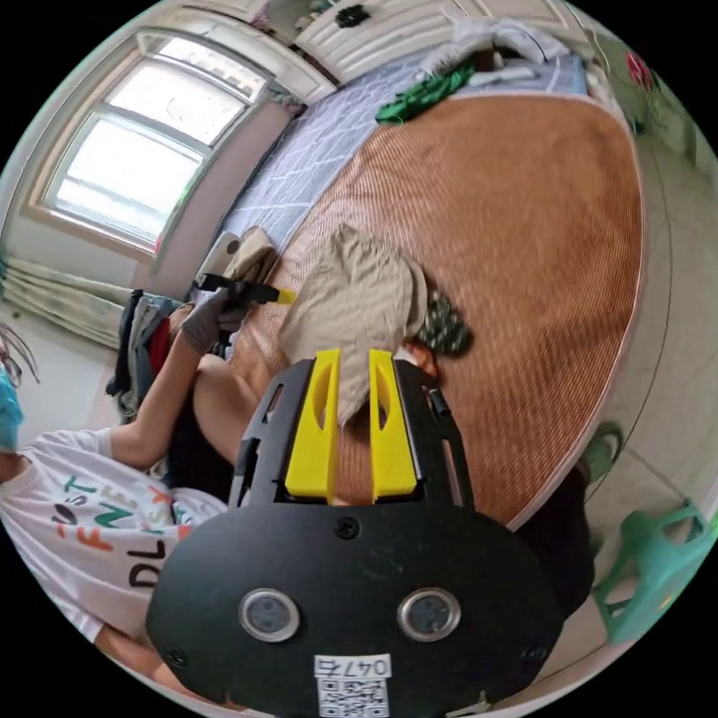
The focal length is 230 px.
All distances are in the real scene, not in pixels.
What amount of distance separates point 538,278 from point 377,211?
30.8cm

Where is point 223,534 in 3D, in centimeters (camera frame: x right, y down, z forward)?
(-3.5, 4.4, 4.0)

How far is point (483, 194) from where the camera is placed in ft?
0.788

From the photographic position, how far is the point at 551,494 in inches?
5.42

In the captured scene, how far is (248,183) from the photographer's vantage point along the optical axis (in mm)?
1462

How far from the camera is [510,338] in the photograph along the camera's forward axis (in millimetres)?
197

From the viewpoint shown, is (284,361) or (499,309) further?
(284,361)

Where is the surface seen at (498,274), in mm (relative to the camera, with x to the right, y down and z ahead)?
(158, -97, 218)

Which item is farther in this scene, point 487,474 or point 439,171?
point 439,171

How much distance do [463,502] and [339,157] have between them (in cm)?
87.5

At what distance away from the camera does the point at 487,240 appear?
0.763ft

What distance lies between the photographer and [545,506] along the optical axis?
0.453 feet

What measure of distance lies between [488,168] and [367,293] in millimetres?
287

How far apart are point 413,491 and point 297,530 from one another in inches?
1.39

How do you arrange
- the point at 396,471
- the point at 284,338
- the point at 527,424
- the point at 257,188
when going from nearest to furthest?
1. the point at 396,471
2. the point at 527,424
3. the point at 284,338
4. the point at 257,188

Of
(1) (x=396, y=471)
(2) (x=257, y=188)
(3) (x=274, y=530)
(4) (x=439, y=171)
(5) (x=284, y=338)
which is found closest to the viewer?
(3) (x=274, y=530)

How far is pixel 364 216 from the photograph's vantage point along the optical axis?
391 millimetres

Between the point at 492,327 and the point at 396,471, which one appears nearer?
the point at 396,471

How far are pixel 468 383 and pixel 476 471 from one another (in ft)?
0.302

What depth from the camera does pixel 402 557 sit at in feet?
0.125

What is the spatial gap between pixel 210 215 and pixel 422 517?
2341 millimetres

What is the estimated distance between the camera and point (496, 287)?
0.714ft

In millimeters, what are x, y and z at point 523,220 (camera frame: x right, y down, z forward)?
(198, -168, 199)
